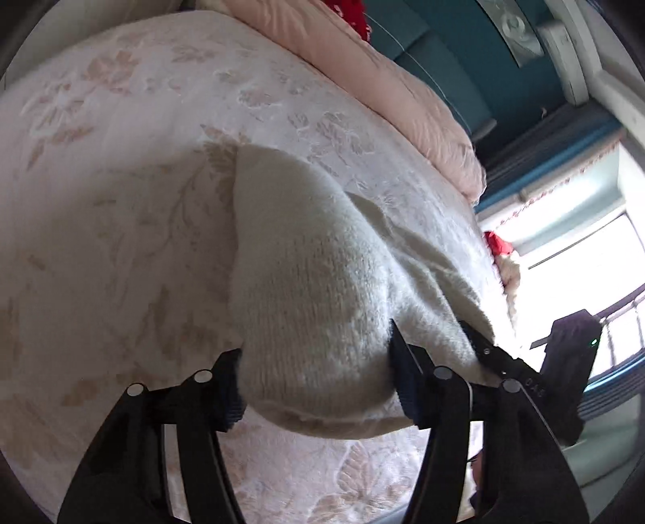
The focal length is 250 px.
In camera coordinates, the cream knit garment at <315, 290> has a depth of 104 millimetres.
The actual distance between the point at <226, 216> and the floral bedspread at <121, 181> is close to 98 millimetres.
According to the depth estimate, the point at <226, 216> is 192 millimetres from the camera.
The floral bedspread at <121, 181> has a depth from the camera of 135 millimetres.
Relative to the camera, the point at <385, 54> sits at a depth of 1111 millimetres.
